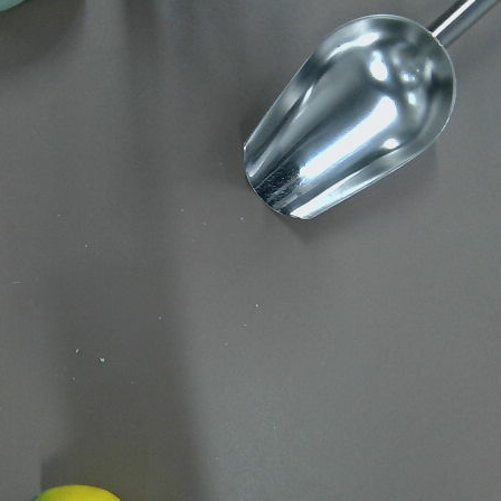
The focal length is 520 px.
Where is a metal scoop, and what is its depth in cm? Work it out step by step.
Location: (368, 103)
Endpoints: (337, 29), (446, 122)
Apparent span = sqrt((446 - 337)**2 + (122 - 29)**2) = 143 px
True span ~ 9.2 cm
Distance = focal length * true span / apparent span = 520 * 9.2 / 143 = 33.5 cm
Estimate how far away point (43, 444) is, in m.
0.37
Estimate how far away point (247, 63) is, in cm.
37.7
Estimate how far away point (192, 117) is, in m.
0.38
